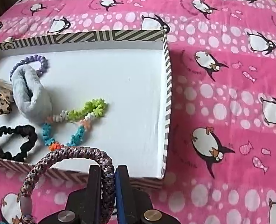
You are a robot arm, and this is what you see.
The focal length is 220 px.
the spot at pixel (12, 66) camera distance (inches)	13.7
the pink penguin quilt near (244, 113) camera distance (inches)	10.4
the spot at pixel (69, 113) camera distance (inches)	10.4
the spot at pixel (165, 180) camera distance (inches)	8.7
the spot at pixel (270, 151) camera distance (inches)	9.1
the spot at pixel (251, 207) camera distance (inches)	7.7
